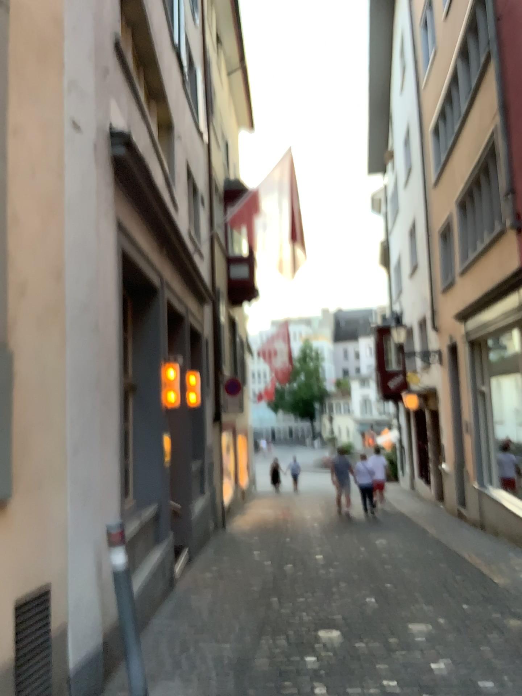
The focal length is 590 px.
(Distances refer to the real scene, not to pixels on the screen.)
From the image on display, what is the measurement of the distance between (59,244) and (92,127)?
1.05 meters

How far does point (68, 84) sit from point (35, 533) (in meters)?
2.58

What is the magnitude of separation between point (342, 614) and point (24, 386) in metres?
3.10

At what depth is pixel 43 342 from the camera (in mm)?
3109

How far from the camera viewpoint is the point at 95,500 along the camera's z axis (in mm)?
3748

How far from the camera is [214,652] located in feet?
13.5

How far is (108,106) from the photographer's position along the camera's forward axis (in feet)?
14.4

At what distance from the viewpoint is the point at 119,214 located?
15.7ft

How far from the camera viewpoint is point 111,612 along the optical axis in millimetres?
3590

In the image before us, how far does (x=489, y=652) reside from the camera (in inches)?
150

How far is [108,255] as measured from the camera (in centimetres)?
434

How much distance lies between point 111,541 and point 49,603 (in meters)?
0.56

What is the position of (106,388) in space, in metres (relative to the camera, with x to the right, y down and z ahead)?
(-1.09, 0.34, 4.17)

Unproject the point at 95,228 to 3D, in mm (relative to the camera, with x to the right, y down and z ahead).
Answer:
(-1119, -761, 3984)

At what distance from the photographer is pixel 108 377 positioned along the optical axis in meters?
4.25

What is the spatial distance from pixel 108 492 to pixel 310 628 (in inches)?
71.3

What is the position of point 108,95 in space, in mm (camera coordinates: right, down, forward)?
(-1128, -1831, 4379)
